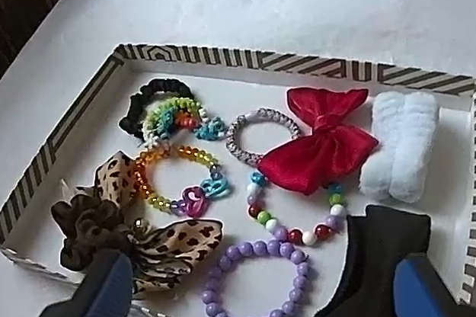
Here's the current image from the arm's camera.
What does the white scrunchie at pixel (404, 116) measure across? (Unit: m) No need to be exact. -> 0.04 m.
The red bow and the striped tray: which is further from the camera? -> The striped tray.
